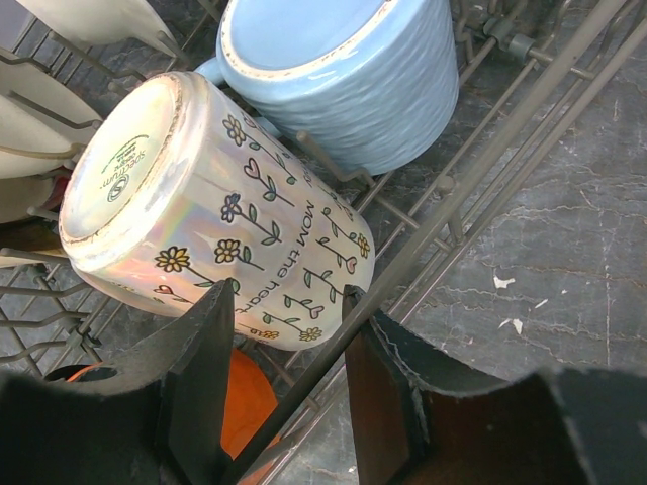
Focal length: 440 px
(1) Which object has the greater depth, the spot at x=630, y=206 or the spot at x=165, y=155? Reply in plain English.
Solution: The spot at x=630, y=206 is the more distant one.
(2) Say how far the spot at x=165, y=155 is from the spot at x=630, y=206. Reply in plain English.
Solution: Best guess: 9.5 in.
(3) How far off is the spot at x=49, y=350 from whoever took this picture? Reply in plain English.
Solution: Depth: 13.5 in.
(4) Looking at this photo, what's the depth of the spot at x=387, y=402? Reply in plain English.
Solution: The camera is 2.8 in from the spot at x=387, y=402.
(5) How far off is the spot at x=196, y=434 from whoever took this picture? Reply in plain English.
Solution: Around 3.3 in.
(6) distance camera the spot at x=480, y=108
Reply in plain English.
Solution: The spot at x=480, y=108 sits about 10.9 in away.
